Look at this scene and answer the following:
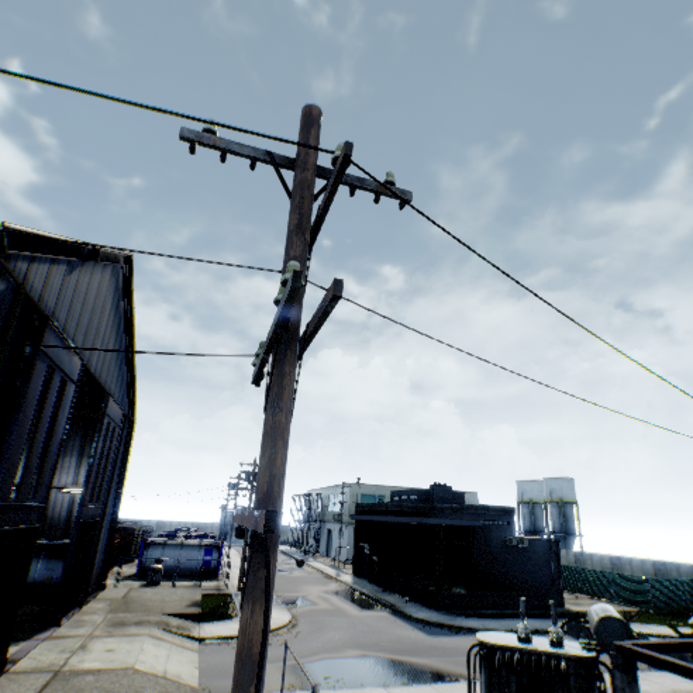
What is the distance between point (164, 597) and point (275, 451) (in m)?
29.8

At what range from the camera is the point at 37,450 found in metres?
14.8

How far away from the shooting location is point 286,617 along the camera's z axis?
1015 inches

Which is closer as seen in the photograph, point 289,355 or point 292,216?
point 289,355

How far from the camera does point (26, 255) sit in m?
12.4

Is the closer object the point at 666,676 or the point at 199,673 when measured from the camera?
the point at 199,673

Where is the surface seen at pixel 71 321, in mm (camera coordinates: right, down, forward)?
(-9900, -846, 16645)

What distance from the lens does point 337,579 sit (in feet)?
142

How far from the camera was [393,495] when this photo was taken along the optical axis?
1882 inches

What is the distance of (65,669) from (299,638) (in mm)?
10965

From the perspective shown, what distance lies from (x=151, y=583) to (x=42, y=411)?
24350mm

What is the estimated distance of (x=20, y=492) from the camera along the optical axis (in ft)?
45.5

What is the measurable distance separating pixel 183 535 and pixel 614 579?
4200cm

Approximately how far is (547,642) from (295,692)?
29.4ft

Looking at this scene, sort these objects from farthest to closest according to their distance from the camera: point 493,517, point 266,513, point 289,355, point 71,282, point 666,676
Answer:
point 493,517
point 666,676
point 71,282
point 289,355
point 266,513

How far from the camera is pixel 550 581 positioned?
3409 centimetres

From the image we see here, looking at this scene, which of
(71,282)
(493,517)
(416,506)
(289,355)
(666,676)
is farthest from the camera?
(416,506)

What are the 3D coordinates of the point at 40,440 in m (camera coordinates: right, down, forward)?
(-9.92, 3.08, 14.87)

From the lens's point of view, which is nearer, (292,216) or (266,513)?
(266,513)

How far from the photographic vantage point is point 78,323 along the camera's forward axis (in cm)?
1743

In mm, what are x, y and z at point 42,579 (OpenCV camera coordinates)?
(-16902, 13078, 25284)

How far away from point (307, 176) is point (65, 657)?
19.7m

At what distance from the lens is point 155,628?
20.4 meters
